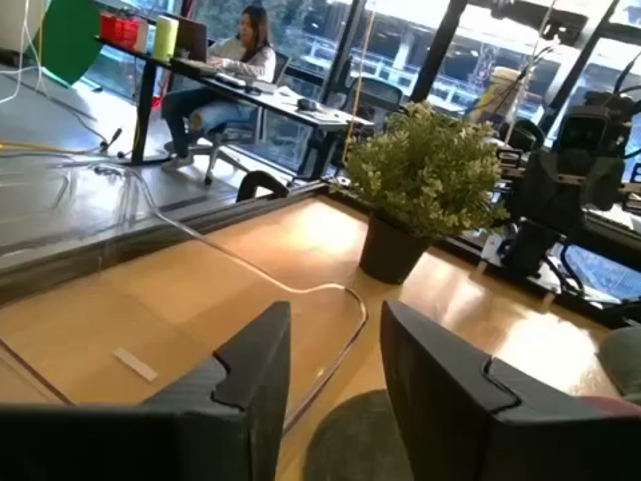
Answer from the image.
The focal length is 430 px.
From where the picture was taken, the spot at [378, 72] is about 3436 mm away.
The spot at [632, 397] lies at a distance from the spot at [381, 286] of about 289 mm.
The camera sees the spot at [0, 392] at a depth of 262 mm.
The distance from the camera to the spot at [394, 51] is 3378 mm.
Out of the spot at [321, 83] and the spot at [632, 397], closest to the camera is the spot at [632, 397].
In this image, the depth of the spot at [381, 286] is roughly 577 mm.
